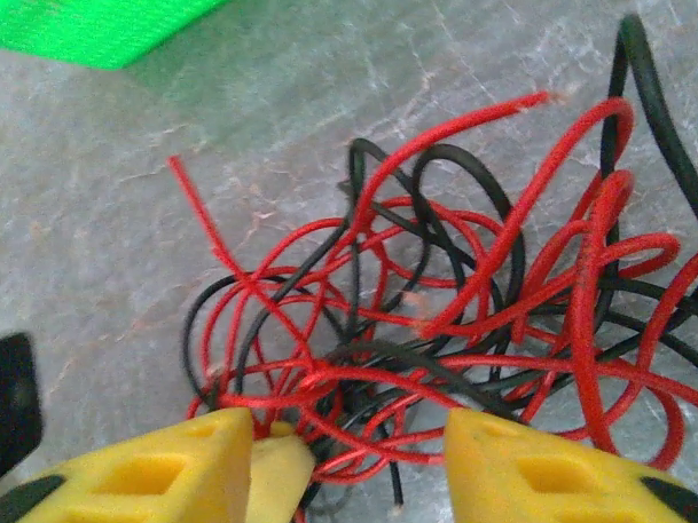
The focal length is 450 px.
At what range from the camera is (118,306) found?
11.80 inches

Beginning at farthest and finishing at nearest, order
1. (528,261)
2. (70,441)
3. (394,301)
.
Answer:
(70,441), (394,301), (528,261)

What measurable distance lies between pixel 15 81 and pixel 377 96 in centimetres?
41.9

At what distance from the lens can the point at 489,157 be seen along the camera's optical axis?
16.3 centimetres

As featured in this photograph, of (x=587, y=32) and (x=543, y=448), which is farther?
(x=587, y=32)

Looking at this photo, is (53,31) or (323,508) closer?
(323,508)

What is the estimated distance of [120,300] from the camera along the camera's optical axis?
29.9cm

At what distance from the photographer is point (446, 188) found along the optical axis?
17.2 cm

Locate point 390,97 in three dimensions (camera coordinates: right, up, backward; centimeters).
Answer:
(1.7, 6.9, -18.8)

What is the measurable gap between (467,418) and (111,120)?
33.1 centimetres

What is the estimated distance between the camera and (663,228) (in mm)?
133

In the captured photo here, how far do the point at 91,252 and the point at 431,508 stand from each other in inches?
11.34

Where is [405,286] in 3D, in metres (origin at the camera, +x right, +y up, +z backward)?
(0.022, -0.010, -0.175)

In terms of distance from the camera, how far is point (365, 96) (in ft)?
0.642

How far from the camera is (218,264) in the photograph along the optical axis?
245 millimetres

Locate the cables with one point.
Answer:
(457, 334)

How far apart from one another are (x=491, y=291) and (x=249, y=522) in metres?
0.108

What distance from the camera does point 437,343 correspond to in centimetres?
15.6
